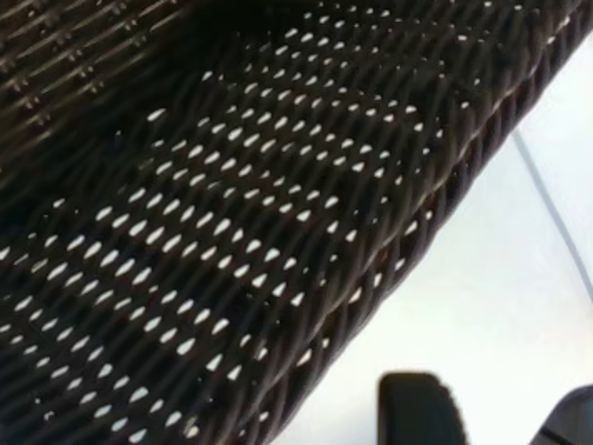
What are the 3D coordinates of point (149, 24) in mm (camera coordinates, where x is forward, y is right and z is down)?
(184, -32, -43)

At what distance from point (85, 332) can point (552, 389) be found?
0.24 metres

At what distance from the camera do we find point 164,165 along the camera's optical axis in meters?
0.18

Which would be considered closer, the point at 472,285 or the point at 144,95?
the point at 144,95

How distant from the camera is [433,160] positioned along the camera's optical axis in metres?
0.16

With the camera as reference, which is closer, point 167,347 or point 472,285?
point 167,347

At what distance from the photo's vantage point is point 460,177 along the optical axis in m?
0.17

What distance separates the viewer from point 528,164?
1.046 ft

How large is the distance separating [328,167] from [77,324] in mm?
56

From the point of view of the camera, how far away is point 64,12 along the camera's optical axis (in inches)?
6.78

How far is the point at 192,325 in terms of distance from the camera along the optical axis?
6.00 inches

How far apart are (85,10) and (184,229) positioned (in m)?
0.05

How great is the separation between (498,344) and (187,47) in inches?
7.16

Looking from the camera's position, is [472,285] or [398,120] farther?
[472,285]

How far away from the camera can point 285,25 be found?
200 mm

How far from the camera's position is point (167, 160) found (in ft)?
0.59

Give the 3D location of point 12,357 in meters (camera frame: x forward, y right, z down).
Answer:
(0.154, -0.051, 0.024)

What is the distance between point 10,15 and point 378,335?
160 millimetres

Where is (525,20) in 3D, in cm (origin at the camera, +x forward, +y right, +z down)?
(18.4, 4.8, -4.2)

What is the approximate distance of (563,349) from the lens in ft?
1.17
